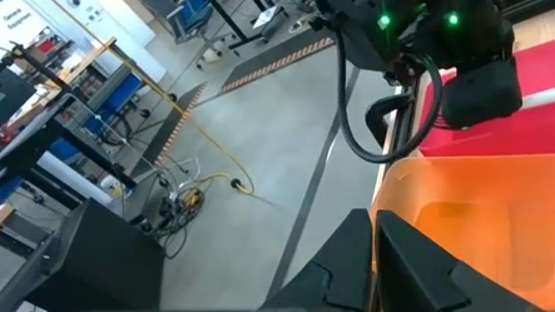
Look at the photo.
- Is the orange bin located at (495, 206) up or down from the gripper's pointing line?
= down
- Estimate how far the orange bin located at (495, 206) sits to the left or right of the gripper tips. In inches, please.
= right: 6.0
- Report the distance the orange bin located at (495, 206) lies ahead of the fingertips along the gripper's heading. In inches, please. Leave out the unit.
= 10.8
